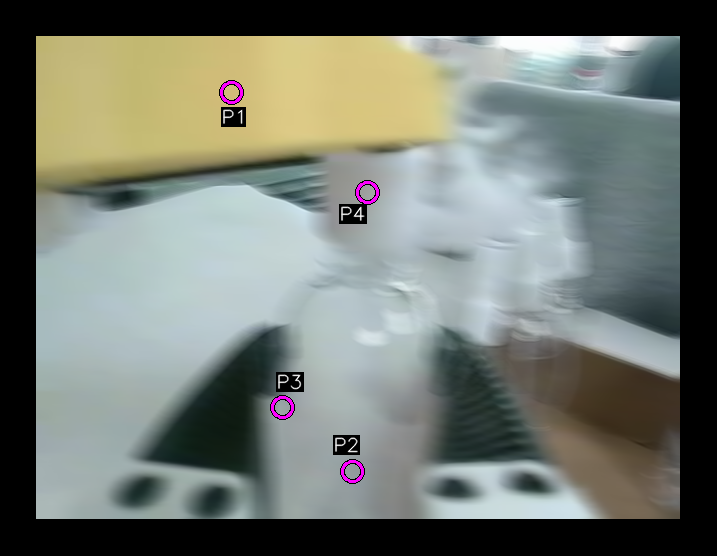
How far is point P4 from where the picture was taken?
Estimated at 3.7 inches.

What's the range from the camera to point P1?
Maybe 2.6 inches.

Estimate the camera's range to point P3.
4.9 inches from the camera.

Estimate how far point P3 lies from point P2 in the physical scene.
~1.0 inches

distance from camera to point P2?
It's about 4.9 inches away.

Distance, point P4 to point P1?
Around 1.4 inches, point to point.

